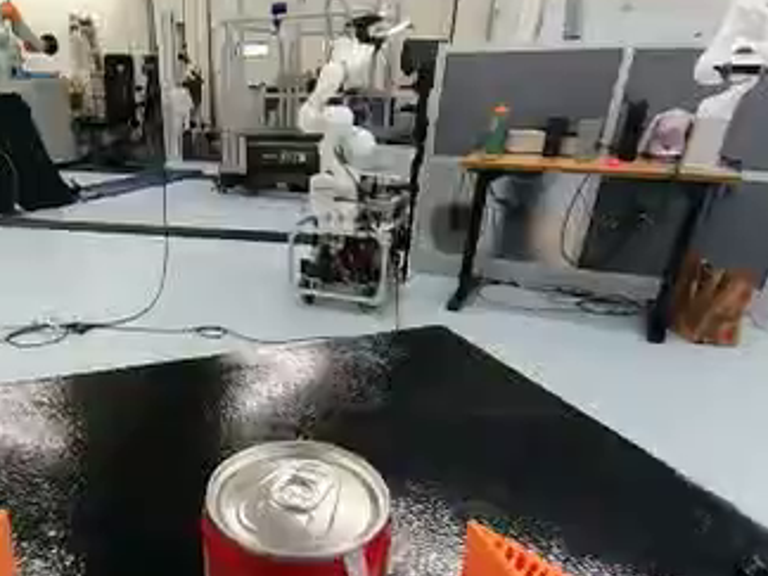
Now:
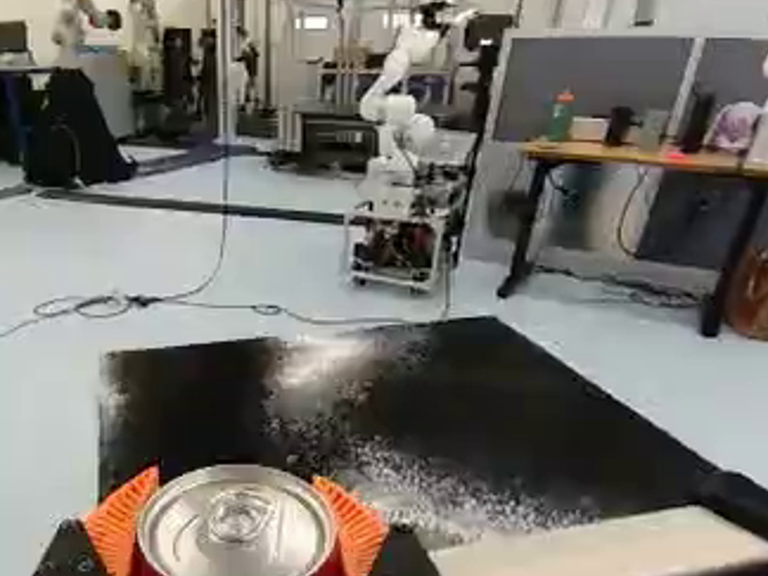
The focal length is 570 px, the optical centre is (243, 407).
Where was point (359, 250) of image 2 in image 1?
[305, 266]
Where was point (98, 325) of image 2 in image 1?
[30, 355]
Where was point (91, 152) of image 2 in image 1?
[30, 178]
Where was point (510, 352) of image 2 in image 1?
[465, 369]
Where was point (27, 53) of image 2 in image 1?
out of view
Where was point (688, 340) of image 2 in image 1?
[635, 346]
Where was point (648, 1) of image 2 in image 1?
[575, 16]
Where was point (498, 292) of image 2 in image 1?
[448, 306]
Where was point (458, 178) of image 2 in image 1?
[401, 193]
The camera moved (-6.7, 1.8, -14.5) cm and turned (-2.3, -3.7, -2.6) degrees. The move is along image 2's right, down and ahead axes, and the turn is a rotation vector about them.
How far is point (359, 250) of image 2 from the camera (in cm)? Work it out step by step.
In image 1: (305, 266)
Lens distortion: small
Without the rotation = (305, 266) rotated by (2.3, 3.7, 2.6) degrees = (350, 244)
Shift in x = 350 - 359 = -9 px, too small to triangulate
Estimated depth ~ 310.9 cm
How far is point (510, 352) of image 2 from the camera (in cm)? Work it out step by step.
In image 1: (465, 369)
Lens distortion: small
Without the rotation = (465, 369) rotated by (2.3, 3.7, 2.6) degrees = (511, 356)
Shift in y = 356 - 352 = 4 px, too small to triangulate
Estimated depth ~ 61.1 cm
